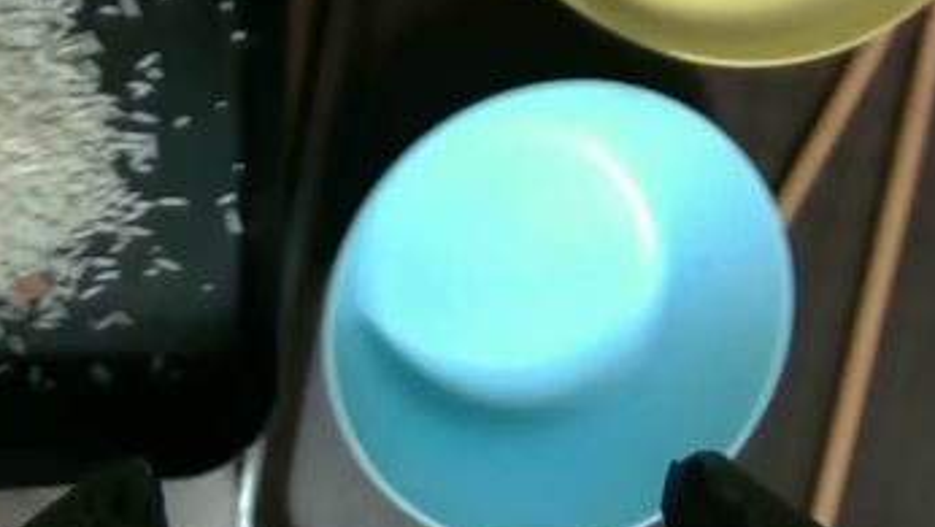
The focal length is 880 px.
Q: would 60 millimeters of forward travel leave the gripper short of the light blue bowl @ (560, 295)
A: Yes
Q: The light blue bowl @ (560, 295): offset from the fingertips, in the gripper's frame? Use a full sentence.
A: Using the gripper's own axes, the move from the fingertips to the light blue bowl @ (560, 295) is 1.8 inches to the right, 2.8 inches down and 5.9 inches forward.
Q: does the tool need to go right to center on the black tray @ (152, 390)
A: No
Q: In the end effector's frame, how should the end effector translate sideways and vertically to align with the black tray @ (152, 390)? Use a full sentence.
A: To line the gripper up with the black tray @ (152, 390) in its own frame, it should move 2.8 inches to the left and 3.3 inches down.
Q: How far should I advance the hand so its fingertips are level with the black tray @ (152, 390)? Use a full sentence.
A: In the pointing direction, the distance still to close between the jaws and the black tray @ (152, 390) is 4.8 inches.
